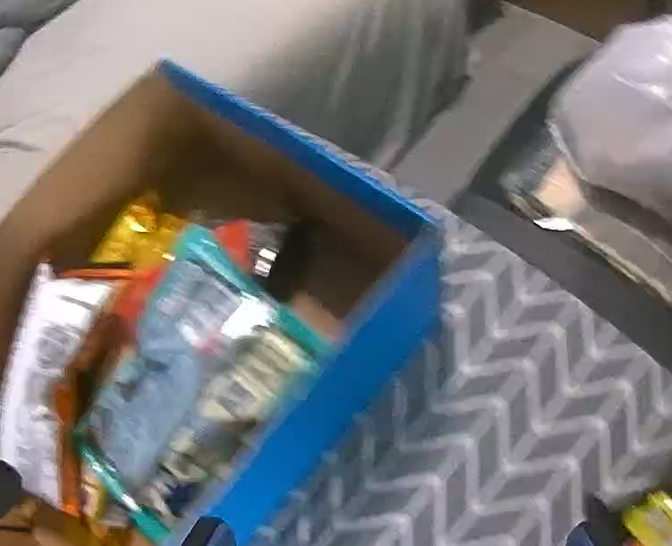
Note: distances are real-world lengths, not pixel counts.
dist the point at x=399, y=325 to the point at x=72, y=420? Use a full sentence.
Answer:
The estimated distance from the point at x=72, y=420 to the point at x=399, y=325 is 19.6 centimetres.
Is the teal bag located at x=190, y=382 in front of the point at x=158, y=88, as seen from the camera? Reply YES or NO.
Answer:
YES
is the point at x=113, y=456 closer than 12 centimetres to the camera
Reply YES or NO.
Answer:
NO
